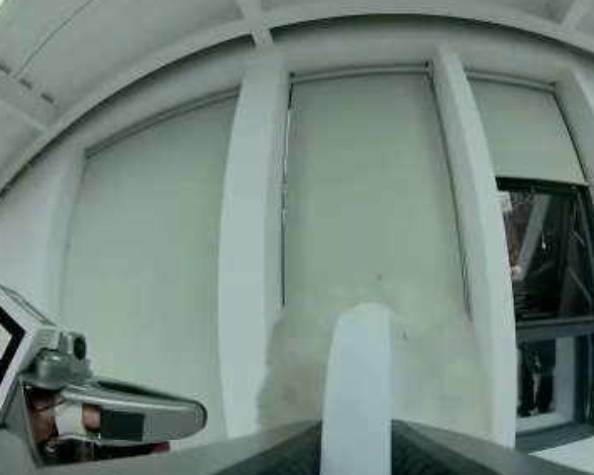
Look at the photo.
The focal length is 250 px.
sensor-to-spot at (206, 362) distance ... 112.3 centimeters
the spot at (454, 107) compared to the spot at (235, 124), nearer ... the spot at (454, 107)
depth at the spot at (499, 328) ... 63.8 centimeters
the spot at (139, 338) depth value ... 130.0 centimeters
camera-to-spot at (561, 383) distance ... 74.0 centimeters
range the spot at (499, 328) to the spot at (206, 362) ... 126.6 centimeters
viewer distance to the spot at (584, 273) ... 81.9 centimeters
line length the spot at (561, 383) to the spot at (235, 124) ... 227.3 centimeters
